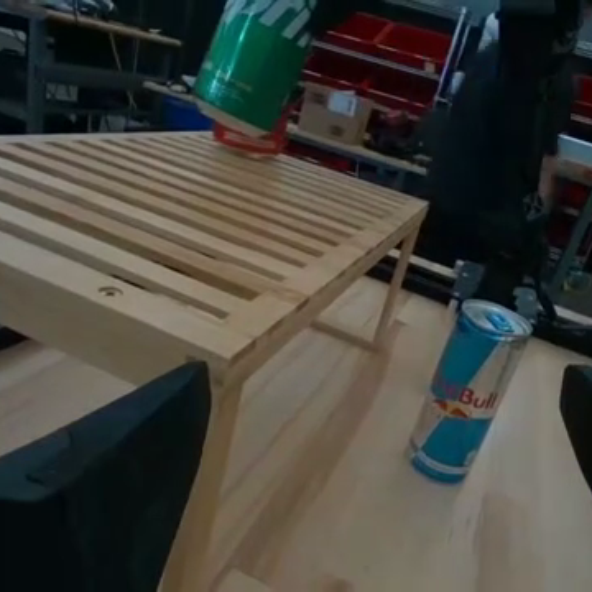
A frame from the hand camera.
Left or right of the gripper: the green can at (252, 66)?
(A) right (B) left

(B)

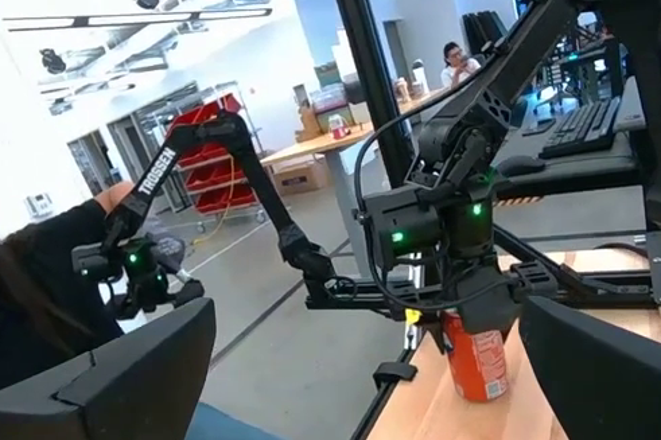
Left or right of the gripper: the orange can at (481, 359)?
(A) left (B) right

(B)

